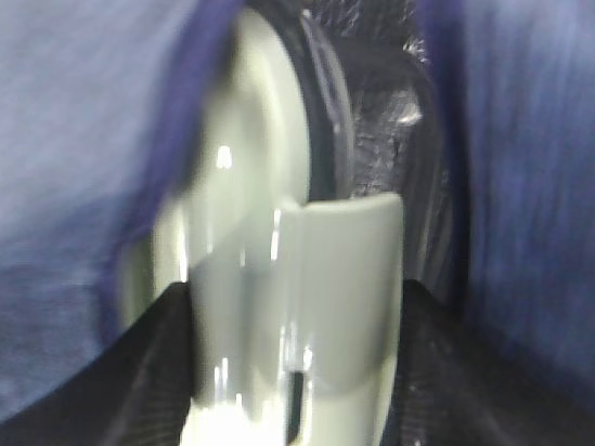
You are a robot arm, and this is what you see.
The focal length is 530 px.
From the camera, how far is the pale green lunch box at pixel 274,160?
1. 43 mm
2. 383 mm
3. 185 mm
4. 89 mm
4.
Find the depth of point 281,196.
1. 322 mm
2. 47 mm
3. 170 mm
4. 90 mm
4.
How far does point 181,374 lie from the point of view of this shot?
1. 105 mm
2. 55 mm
1.
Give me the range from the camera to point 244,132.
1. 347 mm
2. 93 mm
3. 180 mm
2.
